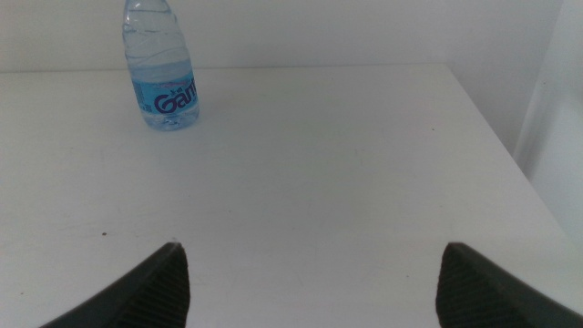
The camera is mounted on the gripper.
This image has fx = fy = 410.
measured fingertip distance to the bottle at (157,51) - 37 centimeters
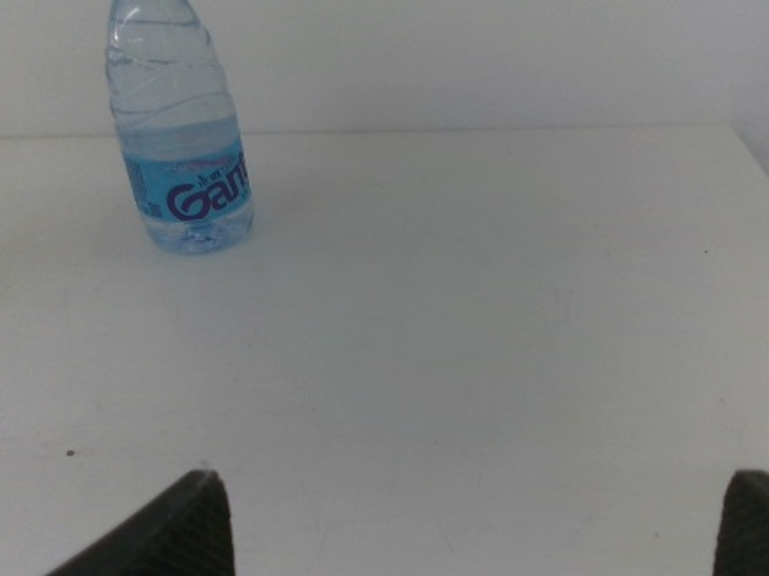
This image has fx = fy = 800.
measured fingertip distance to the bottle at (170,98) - 37 centimeters
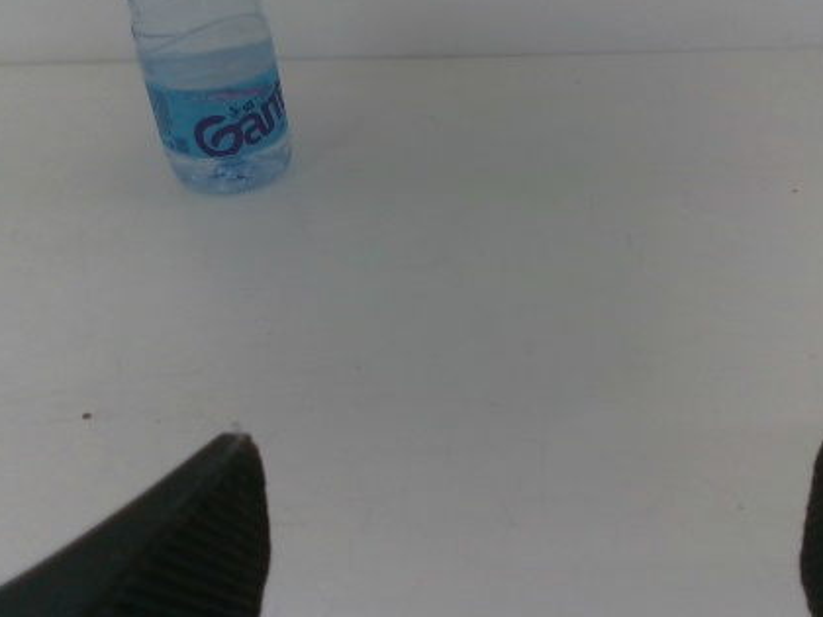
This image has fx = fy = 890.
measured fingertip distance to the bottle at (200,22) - 37 centimeters
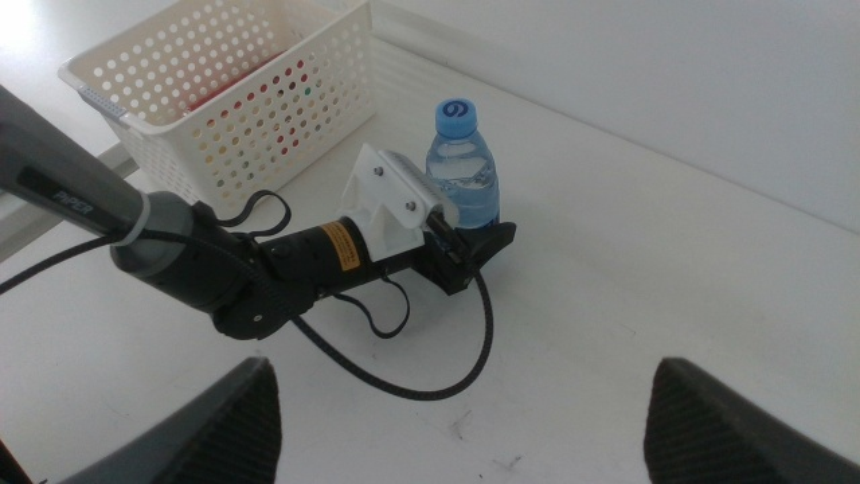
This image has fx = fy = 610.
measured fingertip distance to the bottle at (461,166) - 37 centimeters
